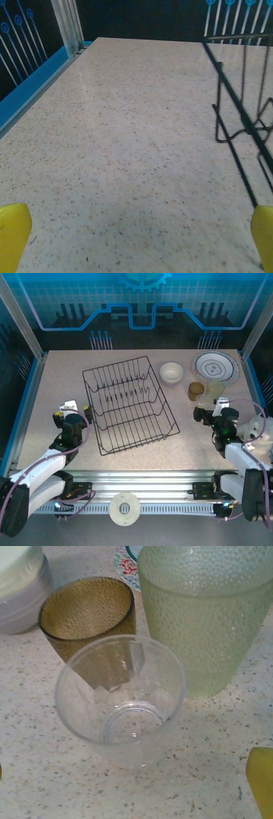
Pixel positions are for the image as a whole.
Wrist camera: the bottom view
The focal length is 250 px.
gap fingertips the brown cup at column 88, row 619 (cm): 15.2
the yellowish cup at column 213, row 603 offset from gripper (L/R) (cm): 4.3 to the right
the yellowish cup at column 213, row 603 depth along approach from the jaw tips (cm): 5.1
